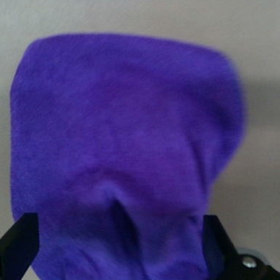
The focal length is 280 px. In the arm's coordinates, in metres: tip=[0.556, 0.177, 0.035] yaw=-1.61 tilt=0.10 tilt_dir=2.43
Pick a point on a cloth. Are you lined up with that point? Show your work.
Cloth: at (125, 133)
Going straight down, the gripper lands at: (123, 219)
Gap right in the image ≈ 0.000 m
Gap up in the image ≈ 0.048 m
Image right, in the arm's axes = (cos(yaw), sin(yaw)) = (cos(-1.61), sin(-1.61)) = (-0.039, -0.999)
Image up, in the arm's axes = (-sin(yaw), cos(yaw)) = (0.999, -0.039)
Move = gap right × image right + gap up × image up = 0.000 × (-0.039, -0.999) + 0.048 × (0.999, -0.039) = (0.048, -0.002) m
Target = tip + move = (0.556, 0.177) + (0.048, -0.002) = (0.604, 0.175) m
Length of the move = √(0.048² + (-0.002)²) = 0.048 m
Lined up (within 0.02 m)? 0.048 ≥ 0.02, so no
